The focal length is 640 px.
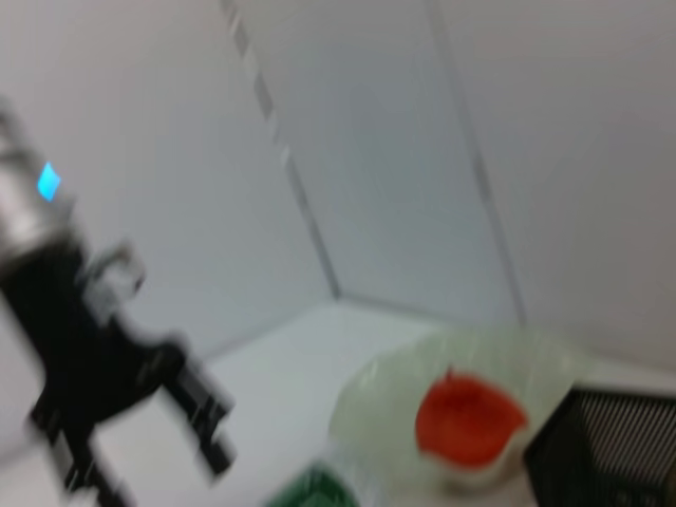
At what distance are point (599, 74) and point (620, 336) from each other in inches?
9.21

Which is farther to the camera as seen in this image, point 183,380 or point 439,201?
point 439,201

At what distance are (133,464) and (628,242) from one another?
0.541 m

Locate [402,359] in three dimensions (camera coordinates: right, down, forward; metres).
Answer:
(0.056, 0.101, 0.616)

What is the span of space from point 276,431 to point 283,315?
0.339m

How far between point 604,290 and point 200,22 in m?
0.643

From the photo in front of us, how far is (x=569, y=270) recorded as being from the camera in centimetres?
59.0

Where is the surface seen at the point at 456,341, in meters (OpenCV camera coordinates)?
(0.109, 0.085, 0.623)

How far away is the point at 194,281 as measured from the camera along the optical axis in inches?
35.97

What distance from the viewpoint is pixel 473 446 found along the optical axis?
458mm

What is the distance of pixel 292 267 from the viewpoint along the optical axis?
39.00 inches

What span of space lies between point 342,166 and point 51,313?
532 mm

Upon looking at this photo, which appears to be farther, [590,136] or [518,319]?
[518,319]

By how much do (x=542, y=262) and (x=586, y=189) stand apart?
3.95 inches

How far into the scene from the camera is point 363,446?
50.9 centimetres

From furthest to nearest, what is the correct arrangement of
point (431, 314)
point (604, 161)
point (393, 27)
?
point (431, 314) > point (393, 27) > point (604, 161)

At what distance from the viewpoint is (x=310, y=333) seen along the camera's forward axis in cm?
91.5

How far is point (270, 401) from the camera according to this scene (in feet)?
2.418

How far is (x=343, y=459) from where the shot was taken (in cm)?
47.0

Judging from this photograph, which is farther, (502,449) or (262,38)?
(262,38)

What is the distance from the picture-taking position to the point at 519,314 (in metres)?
0.675

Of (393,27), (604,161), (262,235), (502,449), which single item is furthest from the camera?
(262,235)

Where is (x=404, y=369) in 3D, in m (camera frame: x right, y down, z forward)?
(0.056, 0.109, 0.610)
